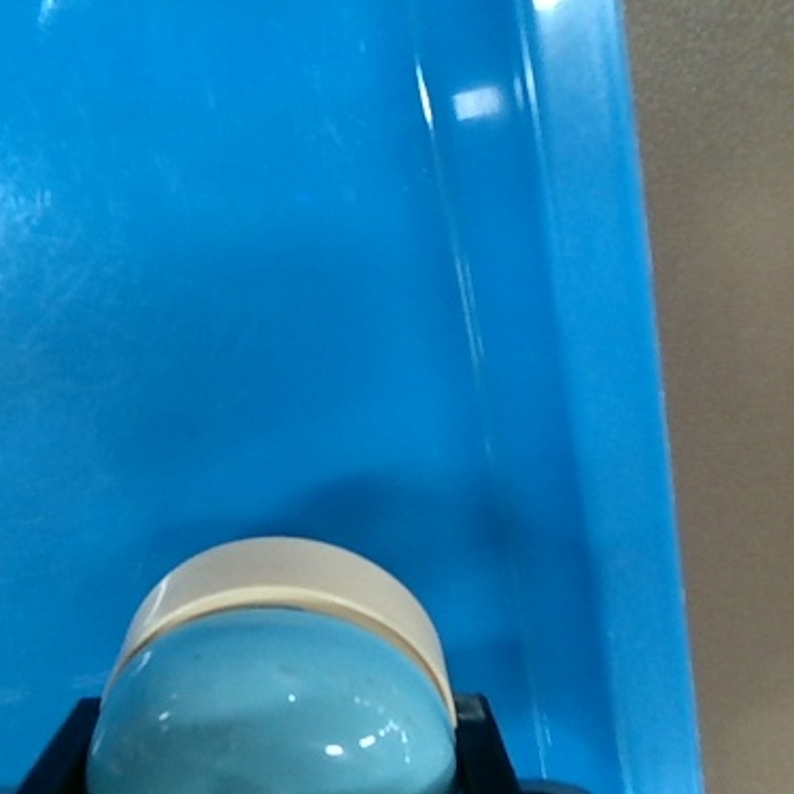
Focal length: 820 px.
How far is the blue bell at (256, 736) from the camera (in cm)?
12.3
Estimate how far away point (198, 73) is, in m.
0.14
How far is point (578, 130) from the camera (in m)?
0.11
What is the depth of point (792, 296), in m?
0.15
